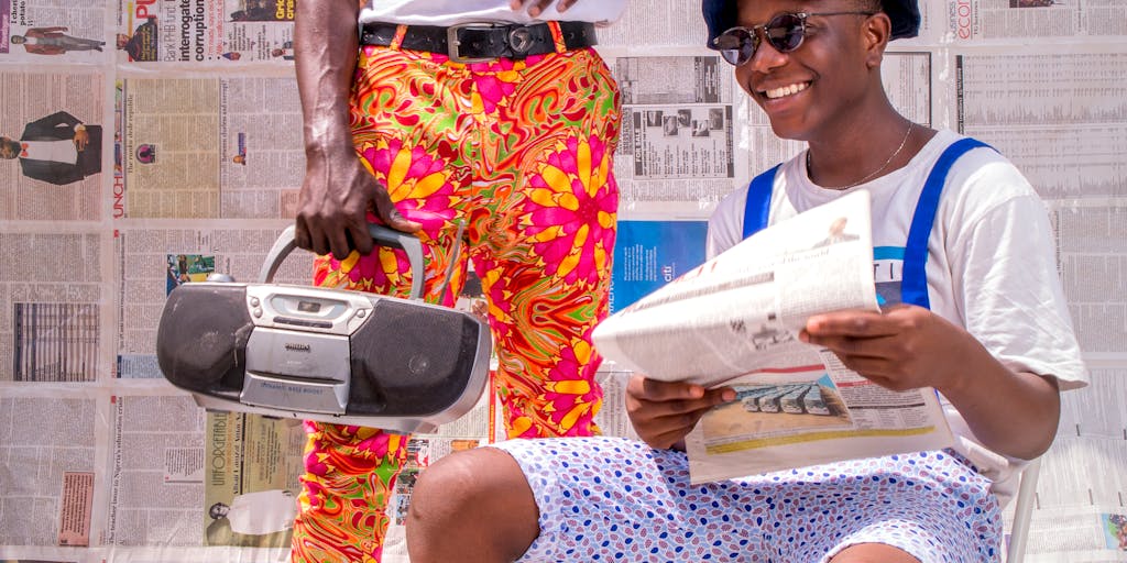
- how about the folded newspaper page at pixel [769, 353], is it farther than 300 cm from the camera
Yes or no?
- No.
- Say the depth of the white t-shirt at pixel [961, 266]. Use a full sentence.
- The picture puts the white t-shirt at pixel [961, 266] at a depth of 164 cm.
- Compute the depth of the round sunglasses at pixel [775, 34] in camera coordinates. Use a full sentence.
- Measured from the camera, the round sunglasses at pixel [775, 34] are 175 cm away.
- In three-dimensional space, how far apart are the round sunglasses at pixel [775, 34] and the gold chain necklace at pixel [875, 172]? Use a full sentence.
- The distance of the round sunglasses at pixel [775, 34] from the gold chain necklace at pixel [875, 172] is about 20 cm.
